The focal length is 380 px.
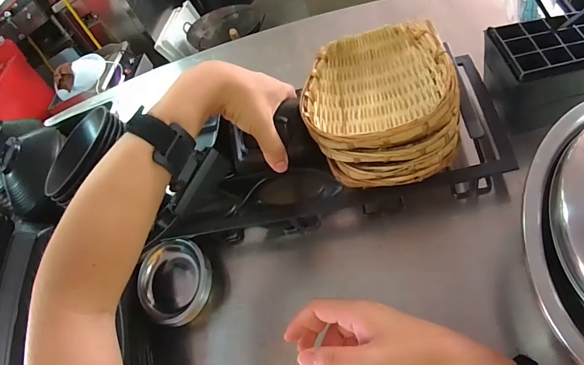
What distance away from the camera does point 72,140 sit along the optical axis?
1.591 feet

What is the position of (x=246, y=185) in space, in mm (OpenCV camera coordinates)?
(-55, 4, 453)

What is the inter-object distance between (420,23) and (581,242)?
0.289m

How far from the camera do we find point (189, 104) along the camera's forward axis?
1.006 feet

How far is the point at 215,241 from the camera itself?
0.460m

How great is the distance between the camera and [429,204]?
0.405 m

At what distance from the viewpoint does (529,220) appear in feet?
0.774

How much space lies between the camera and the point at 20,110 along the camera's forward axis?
147.0 cm

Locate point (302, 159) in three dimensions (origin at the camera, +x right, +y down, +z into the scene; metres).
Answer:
(0.011, -0.024, 0.405)

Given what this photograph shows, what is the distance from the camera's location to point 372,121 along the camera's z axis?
14.50 inches

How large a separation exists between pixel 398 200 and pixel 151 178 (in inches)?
10.11

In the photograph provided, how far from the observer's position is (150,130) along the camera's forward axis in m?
0.291

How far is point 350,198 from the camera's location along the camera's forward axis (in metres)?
0.424

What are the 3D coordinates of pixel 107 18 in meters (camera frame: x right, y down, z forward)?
(-1.064, -0.862, 1.791)
